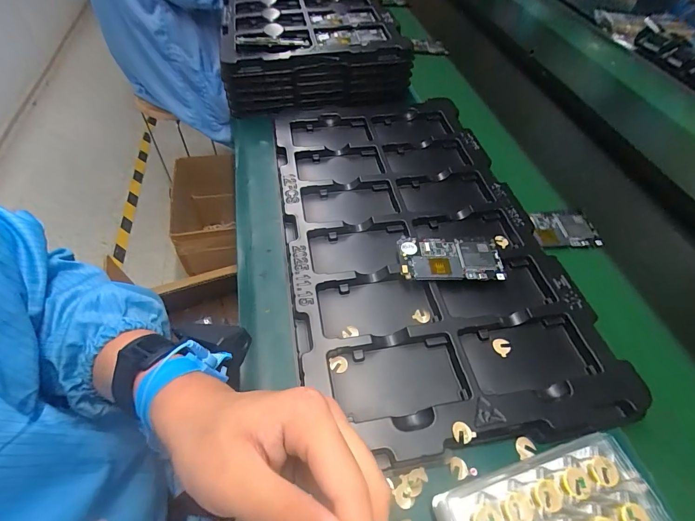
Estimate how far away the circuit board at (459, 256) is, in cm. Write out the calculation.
Endpoints: (399, 258), (501, 258)
Physical span ≈ 12.7 cm
Apparent span = 501 - 399 = 102 px
Focal length ≈ 350 px
Depth = focal length · physical span / apparent span = 350 · 12.7 / 102 = 43.6 cm
